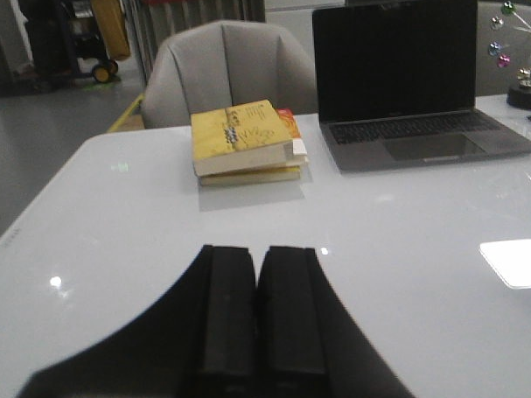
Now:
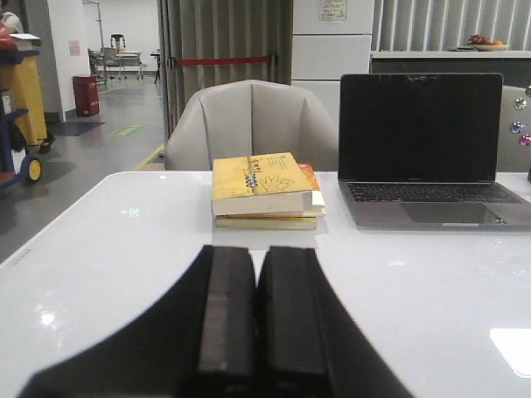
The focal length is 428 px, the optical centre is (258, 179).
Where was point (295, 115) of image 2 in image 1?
[270, 56]
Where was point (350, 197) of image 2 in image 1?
[332, 140]
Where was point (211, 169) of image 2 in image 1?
[190, 124]
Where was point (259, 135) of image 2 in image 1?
[236, 80]
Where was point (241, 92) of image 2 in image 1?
[212, 36]
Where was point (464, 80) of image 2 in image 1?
[440, 6]
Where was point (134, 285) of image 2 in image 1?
[127, 255]
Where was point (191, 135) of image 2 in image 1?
[165, 87]
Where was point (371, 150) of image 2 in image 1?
[350, 88]
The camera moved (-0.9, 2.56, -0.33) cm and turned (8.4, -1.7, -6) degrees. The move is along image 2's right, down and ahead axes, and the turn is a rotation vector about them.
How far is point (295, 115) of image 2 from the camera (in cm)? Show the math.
In image 1: (270, 56)
Lens distortion: small
Corrected for the turn = (270, 56) rotated by (-8.4, 1.7, 6) degrees = (291, 124)
Parallax in y = 124 - 115 = 9 px, too small to triangulate
Depth by eye ≈ 117.8 cm
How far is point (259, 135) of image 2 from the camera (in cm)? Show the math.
In image 1: (236, 80)
Lens distortion: small
Corrected for the turn = (236, 80) rotated by (-8.4, 1.7, 6) degrees = (256, 143)
Parallax in y = 143 - 135 = 8 px, too small to triangulate
Depth by eye ≈ 121.0 cm
